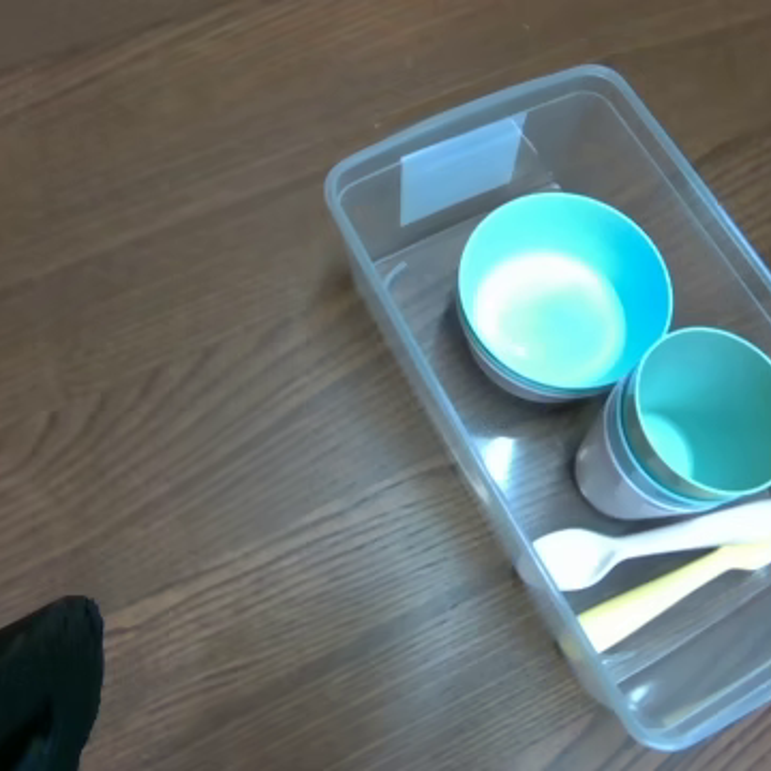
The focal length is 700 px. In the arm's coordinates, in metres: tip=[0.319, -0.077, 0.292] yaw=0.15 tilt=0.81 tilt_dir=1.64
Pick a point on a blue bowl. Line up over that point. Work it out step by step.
Blue bowl: at (564, 281)
Spot straight below the gripper: (391, 636)
Error right in the image ~ 0.100 m
Error up in the image ~ 0.211 m
Image right, in the arm's axes = (cos(yaw), sin(yaw)) = (cos(0.15), sin(0.15)) = (0.989, 0.149)
Image up, in the arm's axes = (-sin(yaw), cos(yaw)) = (-0.149, 0.989)
Move = error right * image right + error up * image up = 0.100 * (0.989, 0.149) + 0.211 * (-0.149, 0.989) = (0.067, 0.224) m
New position = tip + move = (0.319, -0.077) + (0.067, 0.224) = (0.386, 0.147) m
Distance to move = sqrt(0.067**2 + 0.224**2) = 0.234 m
Already lined up (within 0.02 m)? 0.234 >= 0.02, so no
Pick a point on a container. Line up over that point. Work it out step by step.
Container: at (555, 135)
Spot straight below the gripper: (391, 636)
Error right in the image ~ 0.087 m
Error up in the image ~ 0.290 m
Image right, in the arm's axes = (cos(yaw), sin(yaw)) = (cos(0.15), sin(0.15)) = (0.989, 0.149)
Image up, in the arm's axes = (-sin(yaw), cos(yaw)) = (-0.149, 0.989)
Move = error right * image right + error up * image up = 0.087 * (0.989, 0.149) + 0.290 * (-0.149, 0.989) = (0.043, 0.300) m
New position = tip + move = (0.319, -0.077) + (0.043, 0.300) = (0.362, 0.223) m
Distance to move = sqrt(0.043**2 + 0.300**2) = 0.303 m
Already lined up (within 0.02 m)? 0.303 >= 0.02, so no
